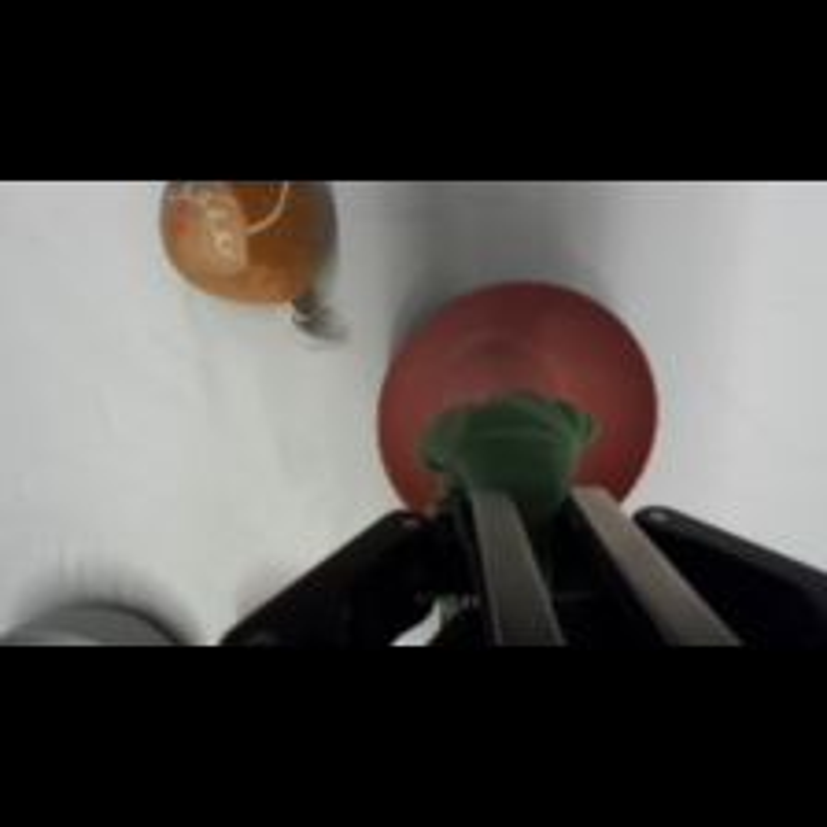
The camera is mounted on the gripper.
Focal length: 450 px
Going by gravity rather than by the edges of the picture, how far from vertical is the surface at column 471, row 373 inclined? 88 deg
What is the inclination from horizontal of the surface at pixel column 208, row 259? 32 deg
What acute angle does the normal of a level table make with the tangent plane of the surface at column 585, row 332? 28 deg
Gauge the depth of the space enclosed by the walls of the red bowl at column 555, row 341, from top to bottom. 5 cm
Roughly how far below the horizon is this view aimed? 78 deg
